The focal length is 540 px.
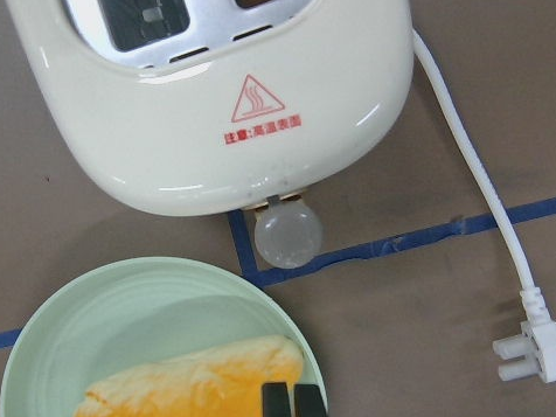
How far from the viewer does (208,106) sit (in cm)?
17.2

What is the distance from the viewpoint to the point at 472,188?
33.5 cm

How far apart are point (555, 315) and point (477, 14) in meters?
0.188

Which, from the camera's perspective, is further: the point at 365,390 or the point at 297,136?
the point at 365,390

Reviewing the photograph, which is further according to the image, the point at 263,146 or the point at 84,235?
the point at 84,235

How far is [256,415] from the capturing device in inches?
11.79

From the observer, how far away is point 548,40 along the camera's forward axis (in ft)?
1.081

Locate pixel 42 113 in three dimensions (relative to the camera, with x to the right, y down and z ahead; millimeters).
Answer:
(-146, -59, 332)

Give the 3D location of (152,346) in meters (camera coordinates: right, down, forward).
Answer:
(-0.079, 0.087, 0.337)

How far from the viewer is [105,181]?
0.181 meters

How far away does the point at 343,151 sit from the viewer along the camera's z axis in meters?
0.179

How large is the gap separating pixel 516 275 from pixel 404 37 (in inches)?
8.43

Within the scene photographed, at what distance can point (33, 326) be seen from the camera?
314mm

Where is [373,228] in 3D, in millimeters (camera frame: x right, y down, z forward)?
(58, 12, 337)

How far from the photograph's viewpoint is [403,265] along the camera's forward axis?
1.110 ft

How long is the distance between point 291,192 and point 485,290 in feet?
0.648

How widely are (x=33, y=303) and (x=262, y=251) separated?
21.4 centimetres

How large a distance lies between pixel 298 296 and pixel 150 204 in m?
0.176

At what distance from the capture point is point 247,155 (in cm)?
17.3

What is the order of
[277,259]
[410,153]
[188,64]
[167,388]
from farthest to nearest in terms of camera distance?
[410,153] → [167,388] → [277,259] → [188,64]

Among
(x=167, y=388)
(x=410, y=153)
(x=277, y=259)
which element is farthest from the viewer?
(x=410, y=153)

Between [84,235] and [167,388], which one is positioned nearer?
[167,388]

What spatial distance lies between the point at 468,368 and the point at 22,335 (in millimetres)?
272
